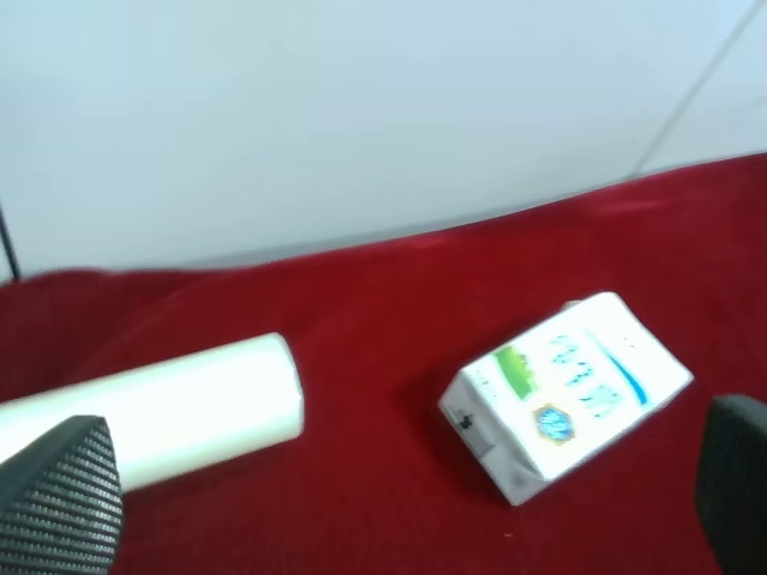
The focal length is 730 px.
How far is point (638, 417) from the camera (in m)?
0.35
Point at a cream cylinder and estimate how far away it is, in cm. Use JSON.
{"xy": [185, 413], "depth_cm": 29.8}
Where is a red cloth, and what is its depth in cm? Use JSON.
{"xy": [379, 491], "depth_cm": 34.4}
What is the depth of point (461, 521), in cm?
34.6
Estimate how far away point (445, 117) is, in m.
0.38
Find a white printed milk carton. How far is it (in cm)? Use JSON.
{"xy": [549, 398], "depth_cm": 34.4}
